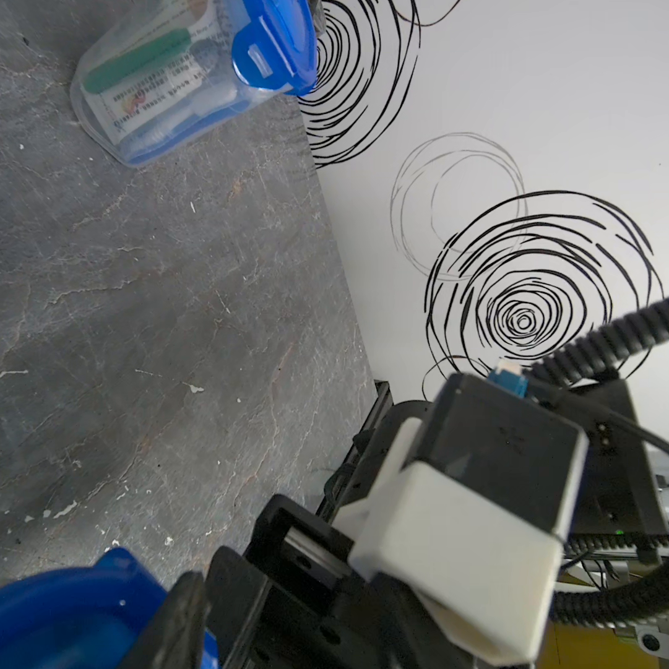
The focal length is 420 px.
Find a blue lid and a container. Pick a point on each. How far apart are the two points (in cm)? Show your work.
Blue lid: at (273, 52), depth ≈ 21.7 cm
Container: at (215, 42), depth ≈ 22.4 cm
Gap in the image plane ≈ 3.3 cm
Depth gap = 22.4 - 21.7 = 0.7 cm
Distance = √(gap in the image plane² + depth gap²) = √(3.3² + 0.7²) = 3.4 cm
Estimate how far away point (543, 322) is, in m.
0.628
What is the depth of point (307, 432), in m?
0.472
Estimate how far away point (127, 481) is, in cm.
26.0
